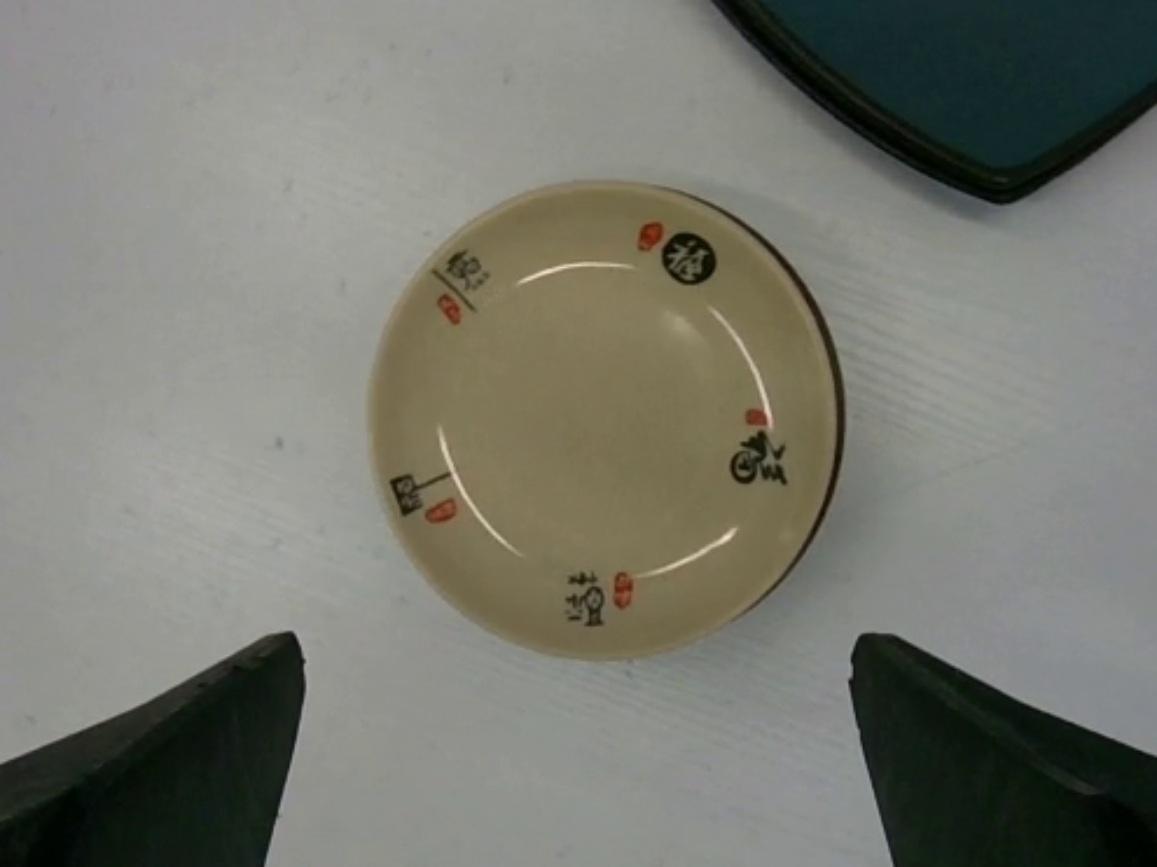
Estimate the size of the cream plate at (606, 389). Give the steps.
Physical size ≈ 14.9 cm
Opposite edges: (606, 183), (606, 657)
Apparent size = 657 − 183 = 474 px
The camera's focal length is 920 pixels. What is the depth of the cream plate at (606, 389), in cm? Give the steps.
Depth = focal length × physical size / apparent size = 920 × 14.9 / 474 = 28.9 cm
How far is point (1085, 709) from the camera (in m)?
0.31
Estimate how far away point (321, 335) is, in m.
0.34
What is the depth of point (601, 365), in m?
0.30
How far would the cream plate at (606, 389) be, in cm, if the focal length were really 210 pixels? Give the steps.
Depth = focal length × physical size / apparent size = 210 × 14.9 / 474 = 6.6 cm
